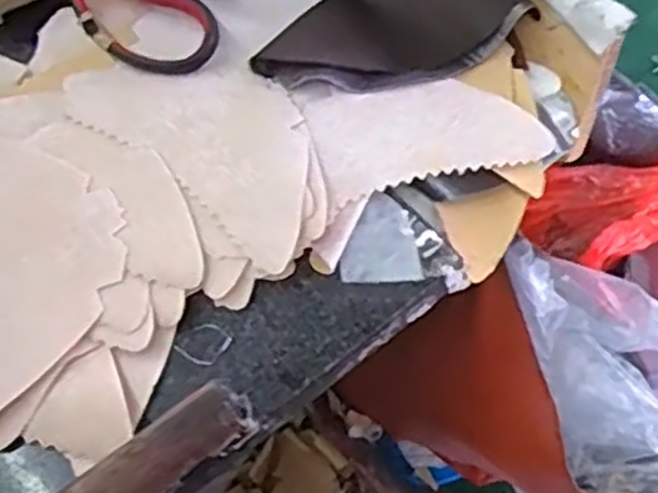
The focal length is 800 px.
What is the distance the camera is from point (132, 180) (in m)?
0.387

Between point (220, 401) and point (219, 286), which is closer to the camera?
point (220, 401)

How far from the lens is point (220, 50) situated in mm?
419

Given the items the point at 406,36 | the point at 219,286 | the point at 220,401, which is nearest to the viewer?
the point at 220,401

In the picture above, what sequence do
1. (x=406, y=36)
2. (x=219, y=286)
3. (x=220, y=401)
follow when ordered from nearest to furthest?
1. (x=220, y=401)
2. (x=219, y=286)
3. (x=406, y=36)

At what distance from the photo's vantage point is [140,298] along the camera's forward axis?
0.360 metres

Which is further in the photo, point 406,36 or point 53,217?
point 406,36

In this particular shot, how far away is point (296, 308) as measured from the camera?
367 mm

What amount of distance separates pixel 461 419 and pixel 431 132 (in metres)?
0.211

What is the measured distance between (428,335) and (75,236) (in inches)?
8.70

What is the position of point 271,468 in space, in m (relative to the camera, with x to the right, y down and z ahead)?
(-0.069, 0.277, 1.024)

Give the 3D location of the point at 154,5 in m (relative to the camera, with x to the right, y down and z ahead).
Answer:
(-0.093, -0.131, 0.433)

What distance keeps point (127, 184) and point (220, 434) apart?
15.9 centimetres

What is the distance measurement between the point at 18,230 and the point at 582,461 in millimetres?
340

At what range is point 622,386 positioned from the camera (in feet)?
1.482

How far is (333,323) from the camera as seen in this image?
362 mm

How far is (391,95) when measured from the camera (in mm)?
410

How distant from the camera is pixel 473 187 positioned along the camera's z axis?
0.404 metres

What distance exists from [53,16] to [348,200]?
201 mm

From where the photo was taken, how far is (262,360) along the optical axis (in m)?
0.355

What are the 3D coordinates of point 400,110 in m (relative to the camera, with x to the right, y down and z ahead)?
(0.037, -0.070, 0.406)

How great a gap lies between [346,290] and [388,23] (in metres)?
0.156

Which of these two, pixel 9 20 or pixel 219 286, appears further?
pixel 9 20
